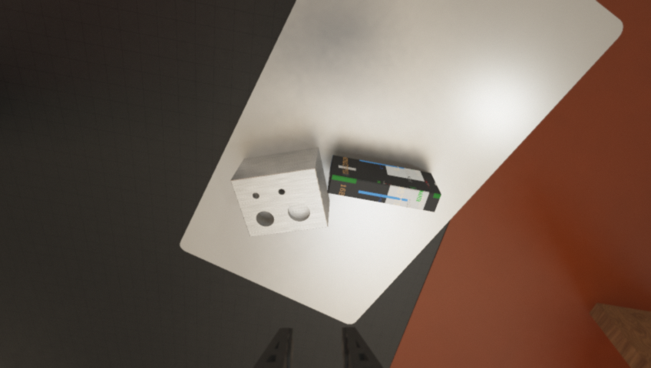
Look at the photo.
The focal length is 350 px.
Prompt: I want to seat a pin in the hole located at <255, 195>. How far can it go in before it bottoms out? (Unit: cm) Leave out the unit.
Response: 0.6

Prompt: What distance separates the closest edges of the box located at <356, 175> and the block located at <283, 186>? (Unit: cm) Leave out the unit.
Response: 0.5

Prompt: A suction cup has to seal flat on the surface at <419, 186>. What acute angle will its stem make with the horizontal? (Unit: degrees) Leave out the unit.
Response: 1

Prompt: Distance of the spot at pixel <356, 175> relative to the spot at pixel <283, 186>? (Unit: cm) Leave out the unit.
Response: 6.4

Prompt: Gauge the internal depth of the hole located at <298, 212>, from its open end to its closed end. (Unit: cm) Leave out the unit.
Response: 0.5

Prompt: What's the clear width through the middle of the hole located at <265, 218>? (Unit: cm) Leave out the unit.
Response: 1.7

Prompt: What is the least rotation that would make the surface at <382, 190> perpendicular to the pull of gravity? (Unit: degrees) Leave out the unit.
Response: 0

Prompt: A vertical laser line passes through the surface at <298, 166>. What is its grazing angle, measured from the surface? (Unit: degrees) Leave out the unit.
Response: 1

